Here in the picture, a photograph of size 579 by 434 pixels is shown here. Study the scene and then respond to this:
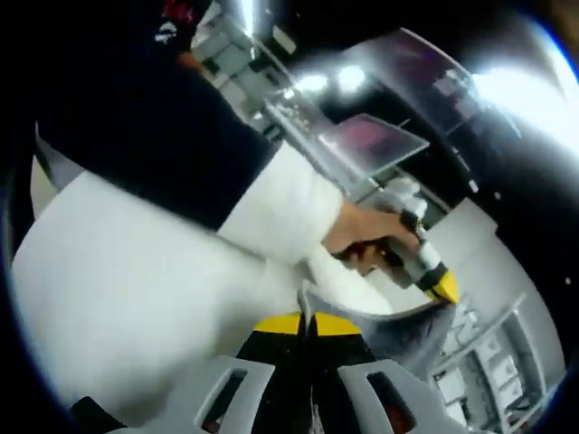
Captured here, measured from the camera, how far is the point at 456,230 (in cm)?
208.0

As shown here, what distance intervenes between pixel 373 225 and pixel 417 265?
0.07m

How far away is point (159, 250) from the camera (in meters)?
0.10

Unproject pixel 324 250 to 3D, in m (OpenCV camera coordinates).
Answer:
(0.058, 0.066, 0.484)

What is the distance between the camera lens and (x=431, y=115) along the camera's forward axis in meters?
0.37

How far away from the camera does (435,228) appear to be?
2305 millimetres

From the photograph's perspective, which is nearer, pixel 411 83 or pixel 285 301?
pixel 285 301

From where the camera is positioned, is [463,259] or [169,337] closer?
[169,337]

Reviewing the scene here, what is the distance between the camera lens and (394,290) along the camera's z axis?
2310 millimetres

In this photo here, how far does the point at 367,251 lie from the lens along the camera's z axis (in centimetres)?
23.8

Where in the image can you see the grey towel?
[407, 330]

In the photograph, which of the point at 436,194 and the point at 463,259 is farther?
the point at 436,194

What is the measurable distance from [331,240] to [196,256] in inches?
5.88

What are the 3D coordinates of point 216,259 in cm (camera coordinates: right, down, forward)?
(-7.4, 3.0, 15.4)

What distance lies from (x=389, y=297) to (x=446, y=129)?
247.0 cm

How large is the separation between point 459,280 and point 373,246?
8.875 ft

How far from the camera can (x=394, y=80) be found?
39.6 cm

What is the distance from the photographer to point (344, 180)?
16.53 inches
